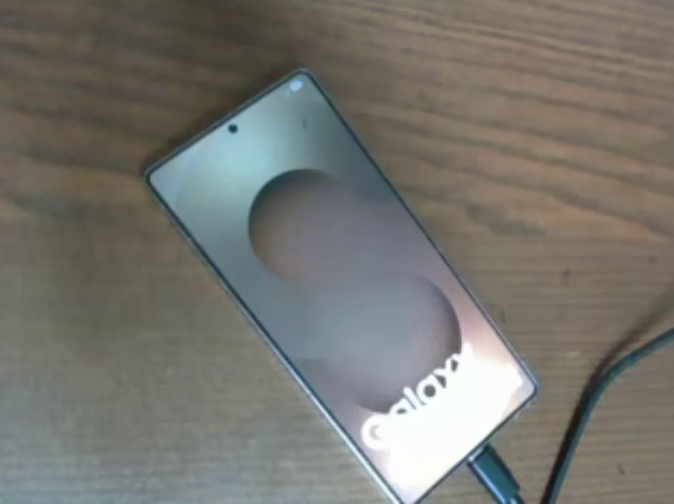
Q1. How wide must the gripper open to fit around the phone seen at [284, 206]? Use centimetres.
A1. 7.7 cm

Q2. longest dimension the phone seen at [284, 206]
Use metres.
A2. 0.160 m

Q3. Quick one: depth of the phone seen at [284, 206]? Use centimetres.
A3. 26.5 cm

